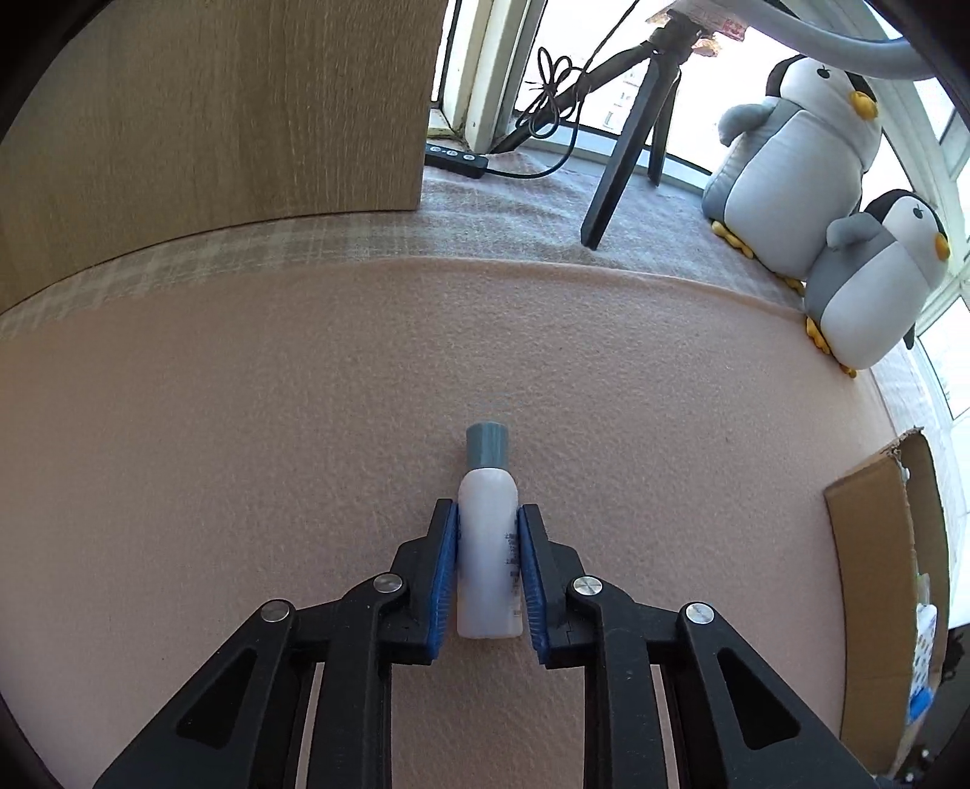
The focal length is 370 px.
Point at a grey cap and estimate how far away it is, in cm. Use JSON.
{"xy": [486, 450], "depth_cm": 12.7}
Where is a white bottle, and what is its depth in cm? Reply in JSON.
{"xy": [490, 604], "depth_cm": 10.0}
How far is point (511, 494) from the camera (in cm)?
11.5
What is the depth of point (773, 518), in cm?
15.4
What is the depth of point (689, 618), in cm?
6.3
